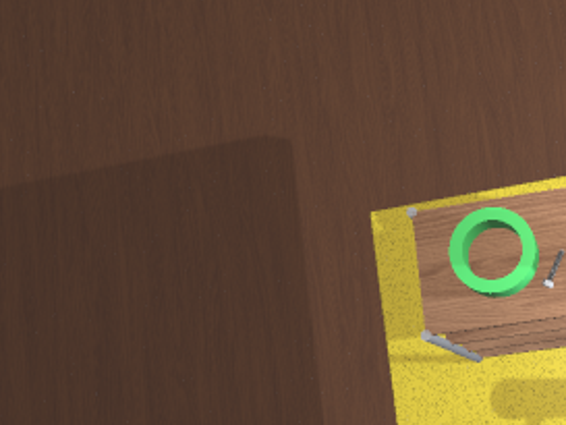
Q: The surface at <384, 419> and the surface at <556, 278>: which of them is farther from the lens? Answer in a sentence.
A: I think the surface at <384, 419>.
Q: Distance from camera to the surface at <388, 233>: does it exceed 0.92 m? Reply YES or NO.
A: YES
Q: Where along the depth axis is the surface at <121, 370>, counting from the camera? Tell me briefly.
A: About 2.60 m.
